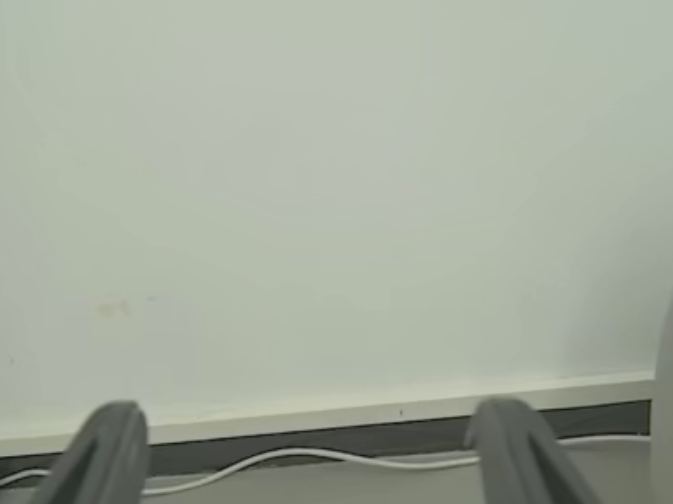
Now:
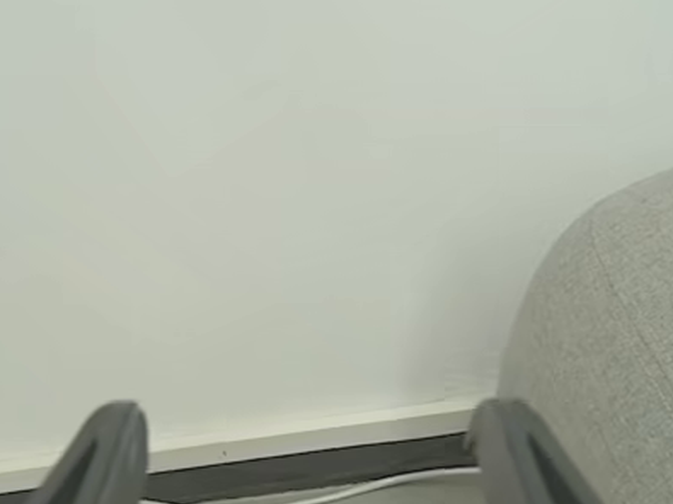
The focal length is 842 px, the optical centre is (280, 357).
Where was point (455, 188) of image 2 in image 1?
[624, 184]
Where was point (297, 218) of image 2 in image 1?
[485, 208]
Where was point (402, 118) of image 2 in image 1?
[582, 124]
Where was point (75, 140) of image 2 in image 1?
[308, 140]
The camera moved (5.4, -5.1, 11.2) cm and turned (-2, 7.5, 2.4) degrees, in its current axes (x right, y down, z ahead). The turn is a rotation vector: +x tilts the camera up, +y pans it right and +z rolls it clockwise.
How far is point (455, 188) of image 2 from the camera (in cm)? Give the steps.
Match in image 1: (624, 184)
Lens distortion: small
Without the rotation = (624, 184) rotated by (2, -7.5, -2.4) degrees = (496, 150)
Shift in x = 496 − 455 = 41 px
Pixels from centre = 496 − 280 = 216 px
Depth = (focal length × move right − pixels from centre × move ahead) / shift = (842 × 5.4 − 216 × 11.2) / 41 = (4546.8 − 2419.2) / 41 = 2127.6 / 41 = 51.9 cm
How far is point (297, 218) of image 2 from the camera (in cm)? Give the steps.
Match in image 1: (485, 208)
Lens distortion: small
Without the rotation = (485, 208) rotated by (2, -7.5, -2.4) degrees = (365, 175)
Shift in x = 365 − 297 = 68 px
Pixels from centre = 365 − 280 = 85 px
Depth = (focal length × move right − pixels from centre × move ahead) / shift = (842 × 5.4 − 85 × 11.2) / 68 = (4546.8 − 952) / 68 = 3594.8 / 68 = 52.9 cm
